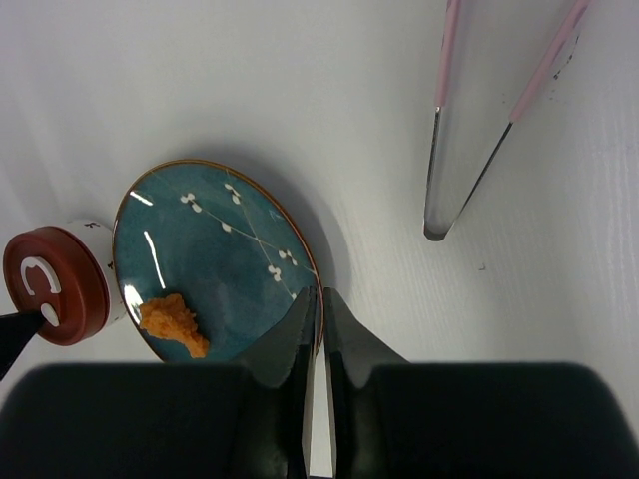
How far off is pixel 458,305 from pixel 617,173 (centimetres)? My estimate is 12.3 cm.
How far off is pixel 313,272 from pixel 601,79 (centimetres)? My estimate is 20.5 cm.
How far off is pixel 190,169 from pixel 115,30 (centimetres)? My estimate is 14.4 cm.
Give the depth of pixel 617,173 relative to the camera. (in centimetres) I'd say 21.6 cm.
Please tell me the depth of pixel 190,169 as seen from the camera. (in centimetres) Looks like 30.0 cm.
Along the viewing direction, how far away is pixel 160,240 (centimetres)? About 35.6 cm.
